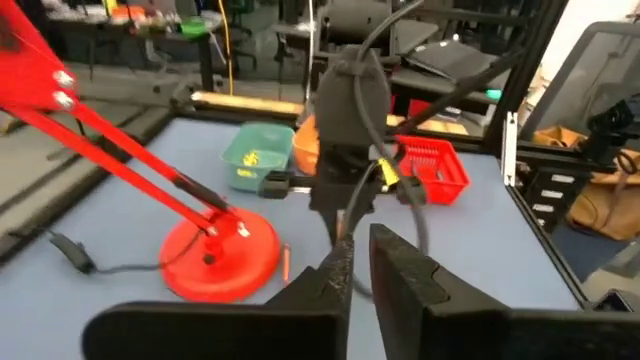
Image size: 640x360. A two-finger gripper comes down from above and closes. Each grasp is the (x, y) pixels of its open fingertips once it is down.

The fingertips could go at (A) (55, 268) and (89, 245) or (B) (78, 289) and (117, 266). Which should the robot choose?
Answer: A

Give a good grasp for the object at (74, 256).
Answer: [[56, 267], [93, 247]]

